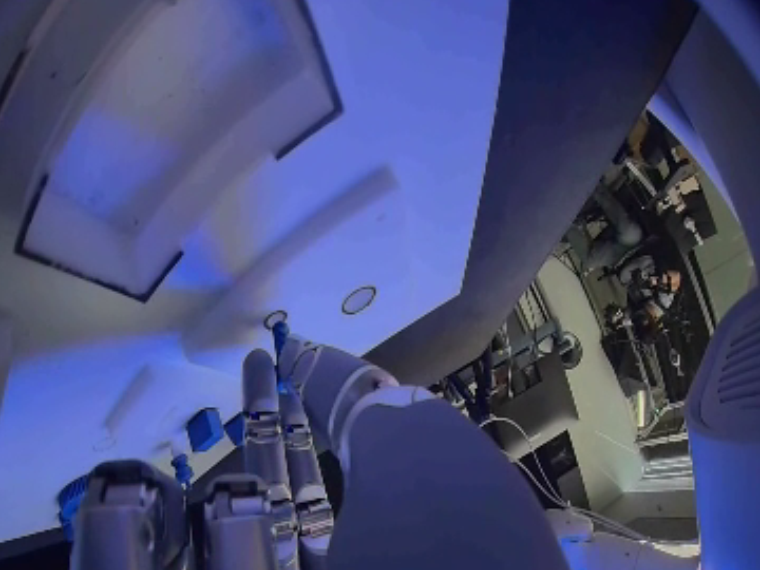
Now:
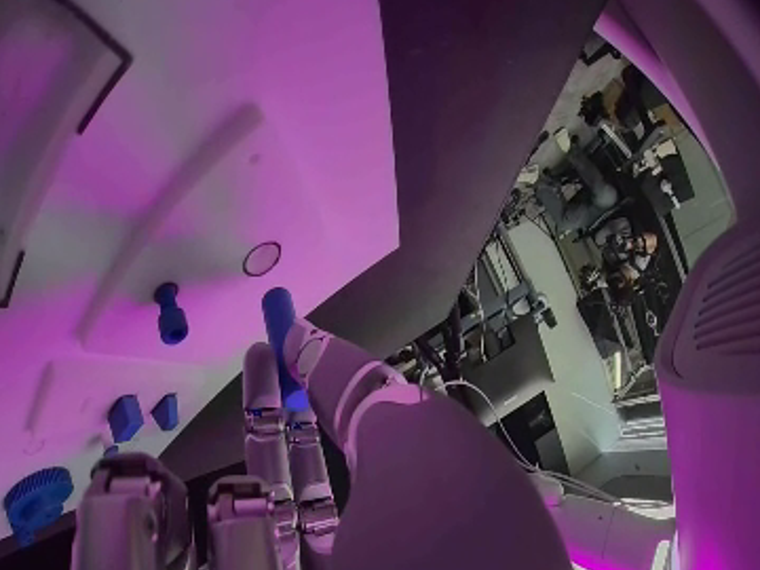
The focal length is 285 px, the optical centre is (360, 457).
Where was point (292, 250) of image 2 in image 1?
[383, 294]
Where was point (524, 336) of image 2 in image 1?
[550, 374]
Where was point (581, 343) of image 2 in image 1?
[605, 381]
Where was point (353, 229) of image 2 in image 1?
[429, 279]
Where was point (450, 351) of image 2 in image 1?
[481, 387]
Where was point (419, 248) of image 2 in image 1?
[473, 294]
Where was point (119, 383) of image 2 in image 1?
[207, 395]
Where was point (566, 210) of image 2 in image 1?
[592, 247]
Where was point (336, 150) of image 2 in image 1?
[435, 215]
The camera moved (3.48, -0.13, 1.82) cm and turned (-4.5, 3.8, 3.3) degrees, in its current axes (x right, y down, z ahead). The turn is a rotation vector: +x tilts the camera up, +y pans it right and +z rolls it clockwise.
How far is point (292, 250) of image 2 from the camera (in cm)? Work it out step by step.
Match in image 1: (383, 294)
Lens distortion: too large to triangulate
Depth by eye ≈ 14.1 cm
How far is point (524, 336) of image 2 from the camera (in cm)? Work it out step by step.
Match in image 1: (550, 374)
Lens distortion: too large to triangulate
Depth by eye ≈ 136.2 cm
